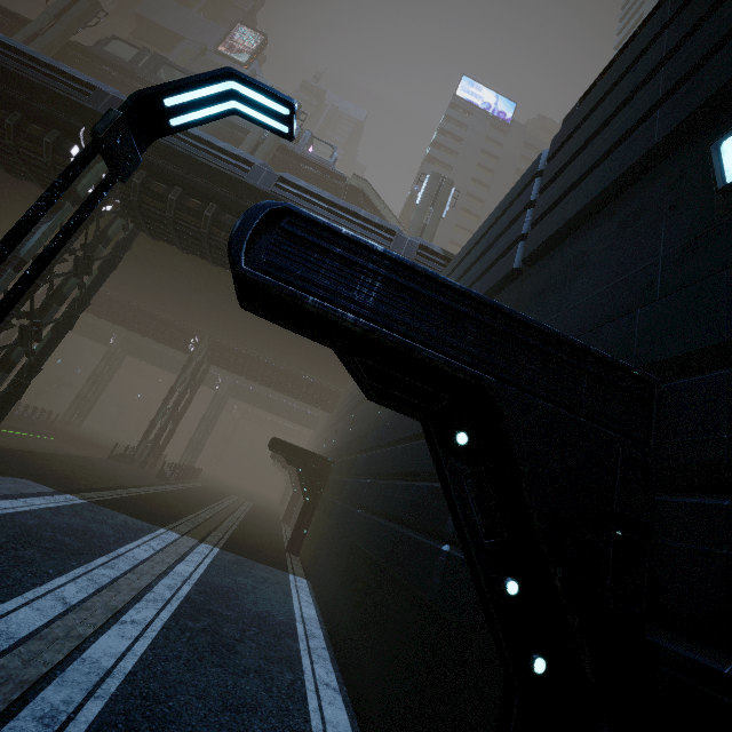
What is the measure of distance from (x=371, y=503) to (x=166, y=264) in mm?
19762

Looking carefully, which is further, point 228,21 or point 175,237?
point 228,21

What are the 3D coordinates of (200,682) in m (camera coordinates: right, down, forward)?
(-2.52, 4.82, 5.58)

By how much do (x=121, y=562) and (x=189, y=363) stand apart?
24.8 metres

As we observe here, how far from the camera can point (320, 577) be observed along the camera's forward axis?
1282 centimetres

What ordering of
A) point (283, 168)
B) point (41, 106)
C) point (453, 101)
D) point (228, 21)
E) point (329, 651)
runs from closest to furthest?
point (329, 651)
point (41, 106)
point (283, 168)
point (453, 101)
point (228, 21)

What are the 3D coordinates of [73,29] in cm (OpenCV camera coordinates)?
(-2148, -2476, 2691)

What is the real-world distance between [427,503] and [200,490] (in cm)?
2922

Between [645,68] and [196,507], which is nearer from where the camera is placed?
[645,68]

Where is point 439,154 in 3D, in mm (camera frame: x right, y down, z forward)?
(10494, -30017, 52062)

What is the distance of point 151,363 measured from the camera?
149 ft

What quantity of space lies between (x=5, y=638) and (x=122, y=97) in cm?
1741

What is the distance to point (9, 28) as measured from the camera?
28141 mm

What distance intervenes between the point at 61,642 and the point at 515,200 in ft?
39.4

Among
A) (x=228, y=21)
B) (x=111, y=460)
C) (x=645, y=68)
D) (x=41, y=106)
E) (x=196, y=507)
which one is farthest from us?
(x=228, y=21)

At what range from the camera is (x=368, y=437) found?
13812 mm

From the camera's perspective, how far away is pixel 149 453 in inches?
1137

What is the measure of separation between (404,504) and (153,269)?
23.1 meters

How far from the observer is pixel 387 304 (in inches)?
106

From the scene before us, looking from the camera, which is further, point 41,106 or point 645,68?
point 41,106

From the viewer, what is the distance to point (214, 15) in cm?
6825

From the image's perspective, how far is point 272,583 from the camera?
12.0m

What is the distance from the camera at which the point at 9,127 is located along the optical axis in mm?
12680
